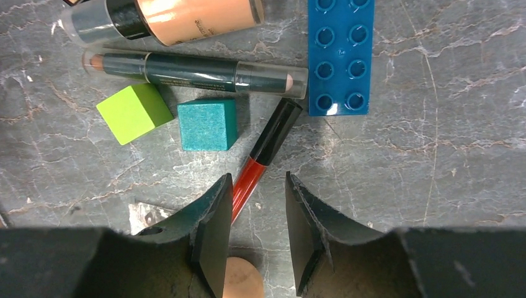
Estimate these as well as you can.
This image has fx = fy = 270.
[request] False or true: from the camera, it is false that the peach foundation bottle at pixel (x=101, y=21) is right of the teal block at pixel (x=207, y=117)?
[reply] true
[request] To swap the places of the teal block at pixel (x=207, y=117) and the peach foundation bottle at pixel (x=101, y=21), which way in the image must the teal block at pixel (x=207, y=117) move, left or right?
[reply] left
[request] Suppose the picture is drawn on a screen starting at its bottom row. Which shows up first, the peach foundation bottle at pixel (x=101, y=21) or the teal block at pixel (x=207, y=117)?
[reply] the teal block
